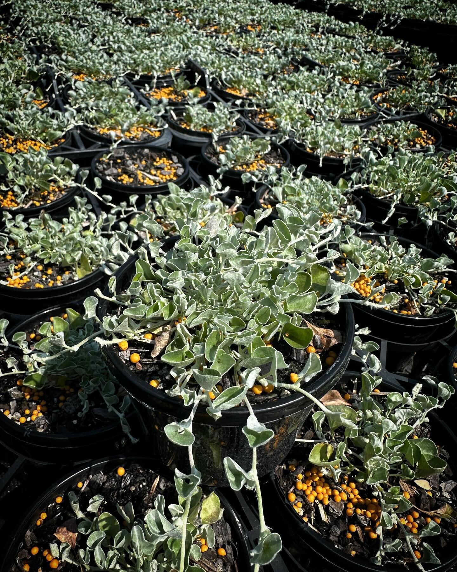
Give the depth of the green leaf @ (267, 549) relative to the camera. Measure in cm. I'd estimate 23.0 cm.
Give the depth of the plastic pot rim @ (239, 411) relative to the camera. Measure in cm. I'd estimate 26.9 cm.
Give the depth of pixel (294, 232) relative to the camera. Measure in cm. I'd estimate 34.3 cm.
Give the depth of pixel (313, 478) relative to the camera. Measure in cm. I'd estimate 35.0 cm.
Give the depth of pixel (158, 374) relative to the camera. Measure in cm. I'd estimate 31.2 cm.
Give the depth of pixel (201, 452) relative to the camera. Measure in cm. I'd estimate 30.5 cm.
